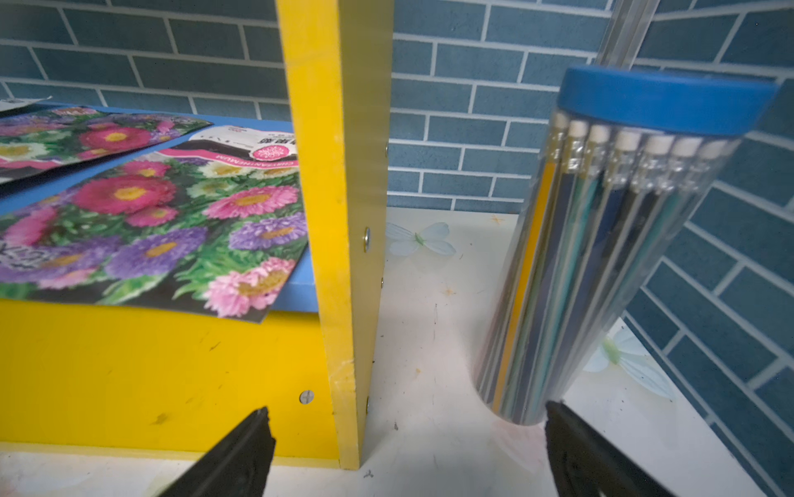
- For a robot that picked up the blue lid, which way would it carry it to reach the aster-print bag seen at 163,223, left or right in the frame?
- left
- Is 9 centimeters of forward travel enough to carry the fingertips beyond the point where they line up with the blue lid?
- yep
- Is the aster-print bag seen at 163,223 down or up from the blue lid as it appears in the image?
- down
- Does moving the gripper forward 9 centimeters result in the fingertips stopping short of the aster-print bag seen at 163,223?
- nope
